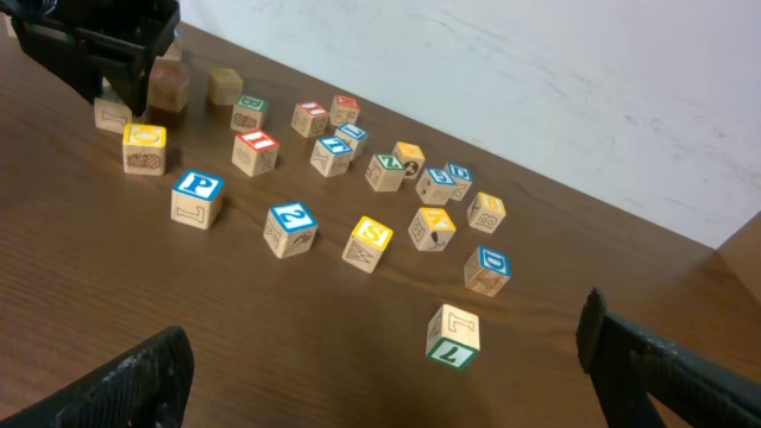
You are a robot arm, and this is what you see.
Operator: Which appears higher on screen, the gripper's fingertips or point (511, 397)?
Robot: the gripper's fingertips
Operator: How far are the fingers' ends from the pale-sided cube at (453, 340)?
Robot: roughly 19.0 centimetres
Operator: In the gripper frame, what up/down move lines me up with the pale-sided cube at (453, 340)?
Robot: 12.2 centimetres down
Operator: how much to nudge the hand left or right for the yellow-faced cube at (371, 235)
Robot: 0.6 centimetres to the left
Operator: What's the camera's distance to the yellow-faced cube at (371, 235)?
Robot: roughly 31.9 centimetres
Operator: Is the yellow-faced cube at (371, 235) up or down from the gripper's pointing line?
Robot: down
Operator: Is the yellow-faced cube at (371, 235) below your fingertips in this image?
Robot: no
